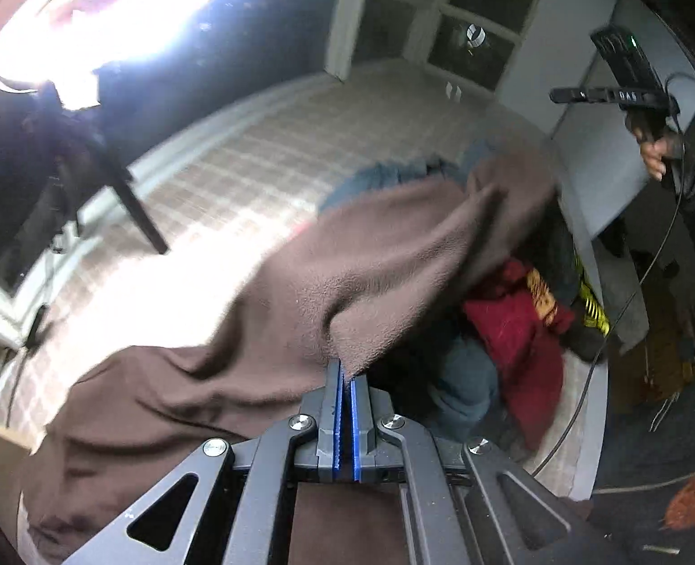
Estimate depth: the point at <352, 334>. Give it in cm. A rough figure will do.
Roughly 12cm.

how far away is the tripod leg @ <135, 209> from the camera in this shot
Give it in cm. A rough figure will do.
Roughly 20cm.

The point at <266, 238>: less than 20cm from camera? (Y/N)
N.

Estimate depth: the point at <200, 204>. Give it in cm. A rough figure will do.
Roughly 29cm.

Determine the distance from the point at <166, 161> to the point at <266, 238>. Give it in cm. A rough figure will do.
Roughly 24cm.

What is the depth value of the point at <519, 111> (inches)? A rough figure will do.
Roughly 37in.

